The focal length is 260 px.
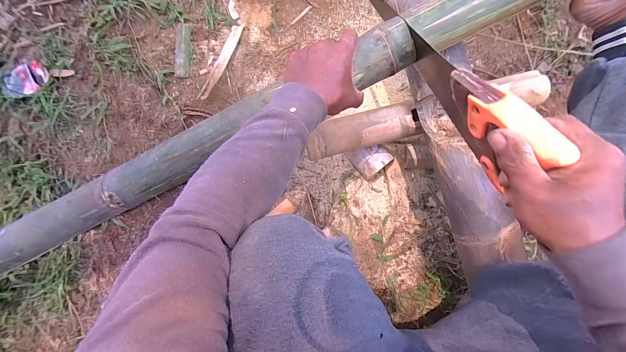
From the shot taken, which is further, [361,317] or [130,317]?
[361,317]

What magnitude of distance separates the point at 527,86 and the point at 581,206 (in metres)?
0.425

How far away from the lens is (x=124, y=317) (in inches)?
6.53

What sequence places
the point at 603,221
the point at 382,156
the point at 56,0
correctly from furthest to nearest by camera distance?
the point at 56,0 → the point at 382,156 → the point at 603,221

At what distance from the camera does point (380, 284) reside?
0.571 metres

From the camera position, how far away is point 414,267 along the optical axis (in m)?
0.564

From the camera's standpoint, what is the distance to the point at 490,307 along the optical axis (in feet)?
1.205

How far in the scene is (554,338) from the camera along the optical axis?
299 millimetres

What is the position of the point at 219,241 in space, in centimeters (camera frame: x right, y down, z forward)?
(-8.0, 5.7, 22.8)

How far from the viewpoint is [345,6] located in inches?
25.86

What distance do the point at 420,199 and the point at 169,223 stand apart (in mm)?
503

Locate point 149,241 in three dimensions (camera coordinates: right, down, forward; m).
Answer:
(-0.129, 0.052, 0.209)

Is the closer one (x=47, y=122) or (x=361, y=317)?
(x=361, y=317)

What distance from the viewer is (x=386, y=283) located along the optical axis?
1.867 feet

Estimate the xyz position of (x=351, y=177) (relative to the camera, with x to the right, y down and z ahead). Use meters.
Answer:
(0.087, 0.002, 0.603)

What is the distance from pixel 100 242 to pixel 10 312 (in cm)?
30.4

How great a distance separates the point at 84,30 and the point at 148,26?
185 millimetres

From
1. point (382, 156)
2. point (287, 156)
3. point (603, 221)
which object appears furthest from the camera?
point (382, 156)

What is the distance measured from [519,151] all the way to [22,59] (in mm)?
1155

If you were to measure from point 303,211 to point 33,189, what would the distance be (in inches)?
29.06

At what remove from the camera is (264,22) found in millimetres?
672

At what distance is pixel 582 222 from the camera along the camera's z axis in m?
0.202
